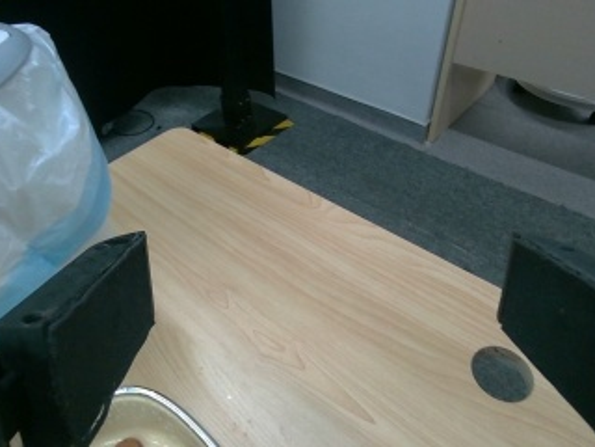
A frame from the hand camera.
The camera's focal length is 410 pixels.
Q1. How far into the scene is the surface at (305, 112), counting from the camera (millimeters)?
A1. Maybe 1794 millimeters.

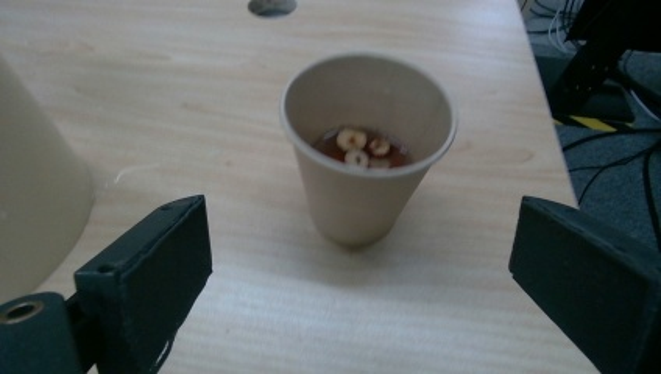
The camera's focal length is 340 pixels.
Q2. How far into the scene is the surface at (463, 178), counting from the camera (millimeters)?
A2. Maybe 223 millimeters.

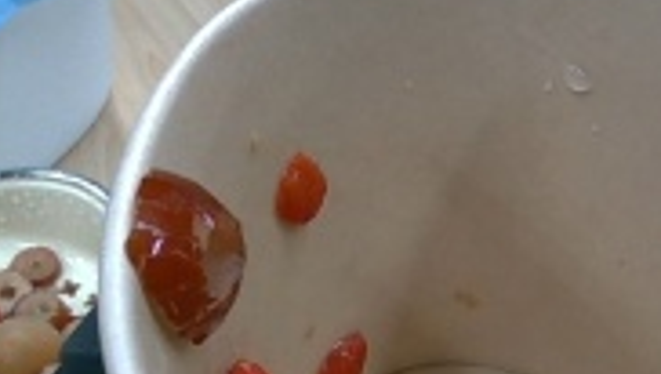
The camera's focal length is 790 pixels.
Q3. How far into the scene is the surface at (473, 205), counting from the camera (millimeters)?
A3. Maybe 150 millimeters.

